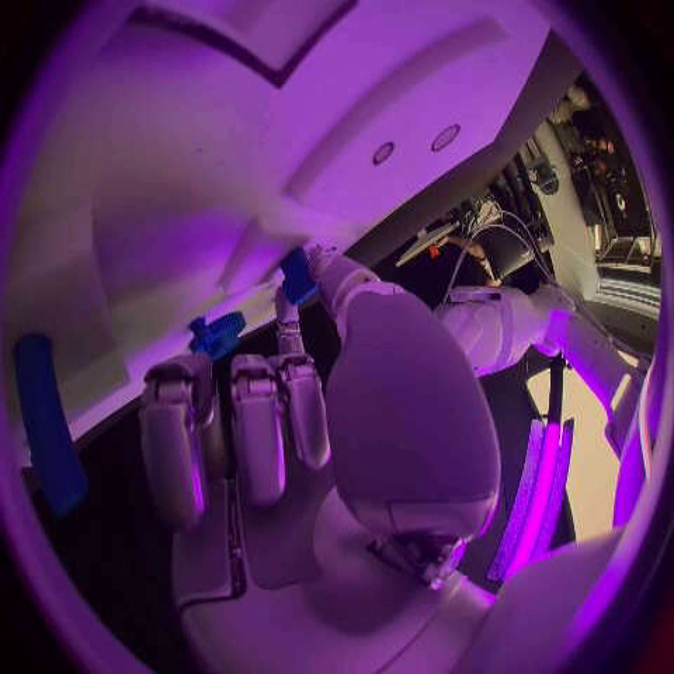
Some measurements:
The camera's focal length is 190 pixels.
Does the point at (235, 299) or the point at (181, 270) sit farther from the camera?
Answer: The point at (235, 299) is further away.
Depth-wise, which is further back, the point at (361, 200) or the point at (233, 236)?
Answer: The point at (361, 200) is the more distant one.
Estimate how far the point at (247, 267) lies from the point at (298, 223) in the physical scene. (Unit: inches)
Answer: 1.4 inches
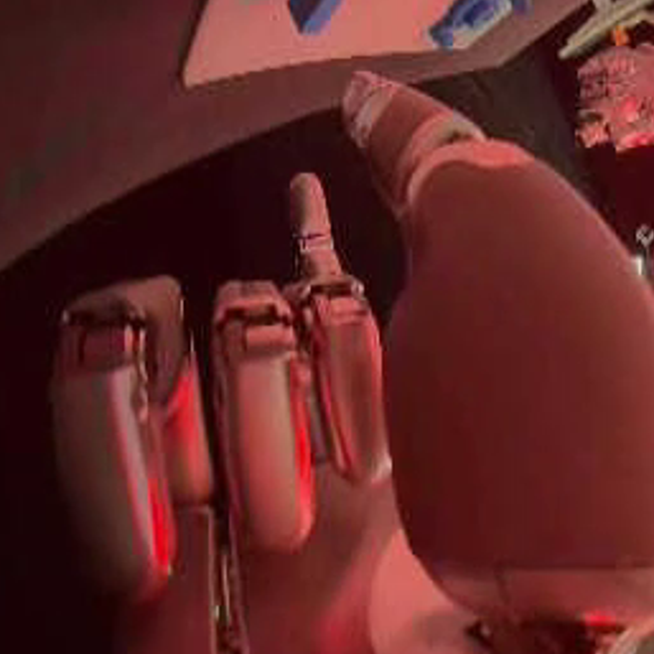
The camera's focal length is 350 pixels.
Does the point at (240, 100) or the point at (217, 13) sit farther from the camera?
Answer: The point at (240, 100) is further away.
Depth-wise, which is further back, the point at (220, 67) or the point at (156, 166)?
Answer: The point at (156, 166) is the more distant one.
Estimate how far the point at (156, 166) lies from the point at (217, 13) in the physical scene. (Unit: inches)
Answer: 5.2 inches
